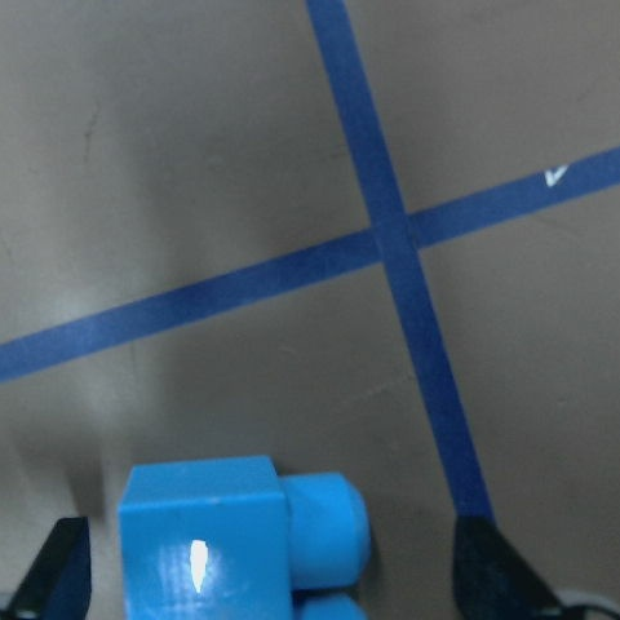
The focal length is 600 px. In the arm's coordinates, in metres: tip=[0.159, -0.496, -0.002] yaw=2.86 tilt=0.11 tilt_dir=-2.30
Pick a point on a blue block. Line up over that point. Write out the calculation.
Blue block: pixel (221, 536)
Where the gripper would land: (275, 527)
Gap right in the picture: about -0.015 m
Gap up in the picture: about 0.008 m
Picture right, in the arm's axes = (cos(yaw), sin(yaw)) = (cos(2.86), sin(2.86)) = (-0.961, 0.278)
Picture up, in the arm's axes = (-sin(yaw), cos(yaw)) = (-0.278, -0.961)
Move = gap right * picture right + gap up * picture up = -0.015 * (-0.961, 0.278) + 0.008 * (-0.278, -0.961) = (0.012, -0.012) m
Goal = tip + move = (0.159, -0.496) + (0.012, -0.012) = (0.171, -0.508) m
Distance to move = sqrt(0.012^2 + (-0.012)^2) = 0.017 m
Already lined up (within 0.02 m)? 0.017 < 0.02, so yes
